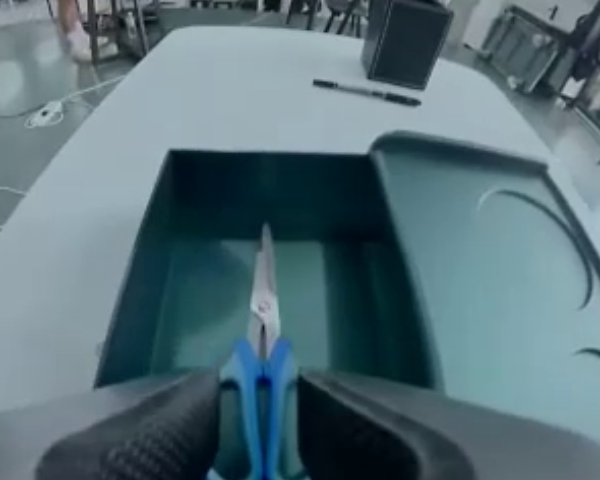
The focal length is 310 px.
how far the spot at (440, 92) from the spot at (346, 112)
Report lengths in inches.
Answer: That's roughly 7.8 inches.
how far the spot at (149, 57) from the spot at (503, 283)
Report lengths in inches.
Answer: That's roughly 19.3 inches.
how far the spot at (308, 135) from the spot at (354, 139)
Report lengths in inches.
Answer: That's roughly 2.0 inches.
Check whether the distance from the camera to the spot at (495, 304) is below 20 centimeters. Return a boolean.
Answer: True
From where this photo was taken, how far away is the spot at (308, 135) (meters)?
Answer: That's 0.302 meters.
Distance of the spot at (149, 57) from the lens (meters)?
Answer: The depth is 0.371 meters.
